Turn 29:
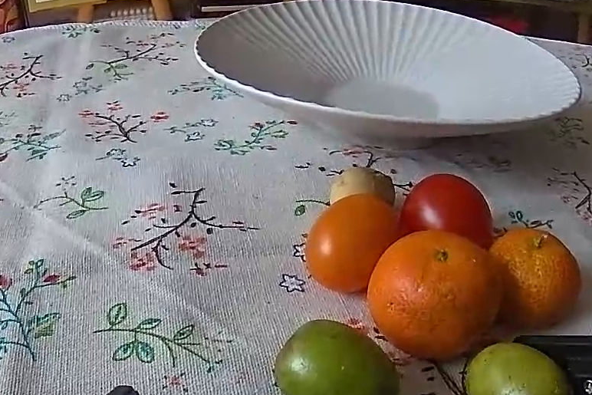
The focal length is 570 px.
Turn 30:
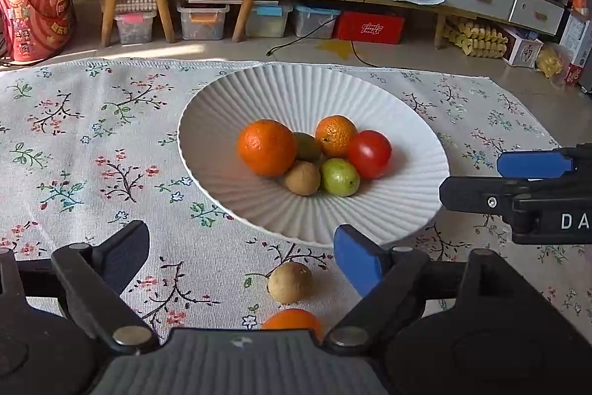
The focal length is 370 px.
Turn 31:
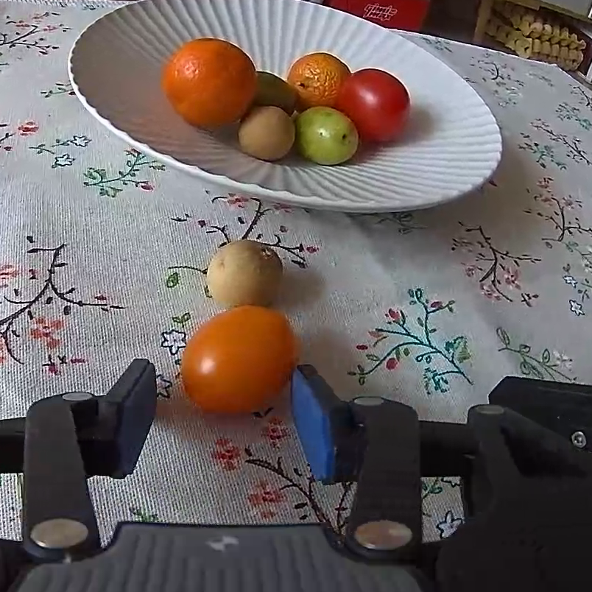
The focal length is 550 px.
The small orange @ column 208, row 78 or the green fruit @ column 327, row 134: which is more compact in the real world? The green fruit
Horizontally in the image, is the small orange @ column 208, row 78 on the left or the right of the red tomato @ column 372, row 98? Left
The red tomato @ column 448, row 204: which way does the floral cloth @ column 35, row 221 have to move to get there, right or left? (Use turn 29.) Right
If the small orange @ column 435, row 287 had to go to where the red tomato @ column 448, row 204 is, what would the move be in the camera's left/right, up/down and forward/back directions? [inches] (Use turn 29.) 0.6 inches right, 1.1 inches up and 1.3 inches forward
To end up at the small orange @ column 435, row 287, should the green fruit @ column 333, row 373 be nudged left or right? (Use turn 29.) Right
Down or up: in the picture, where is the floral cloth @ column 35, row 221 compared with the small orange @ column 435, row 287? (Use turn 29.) Up
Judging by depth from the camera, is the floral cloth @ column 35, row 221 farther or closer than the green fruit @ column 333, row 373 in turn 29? Farther
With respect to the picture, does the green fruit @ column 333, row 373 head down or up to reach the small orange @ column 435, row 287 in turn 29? Up
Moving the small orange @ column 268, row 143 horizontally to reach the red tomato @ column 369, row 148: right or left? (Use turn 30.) Right
